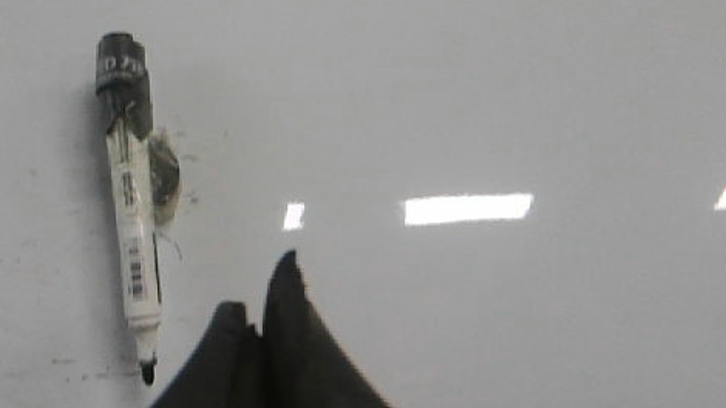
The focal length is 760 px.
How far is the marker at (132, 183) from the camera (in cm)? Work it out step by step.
True size ≈ 14.0 cm
Opposite edges: (117, 32), (152, 382)
Size in the image = √((152 - 117)² + (382 - 32)²) = 352 px
Depth = focal length × true size / size in the image = 760 × 14.0 / 352 = 30.2 cm
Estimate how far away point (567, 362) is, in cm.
32.1
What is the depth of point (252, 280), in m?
0.323
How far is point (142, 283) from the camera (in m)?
0.297
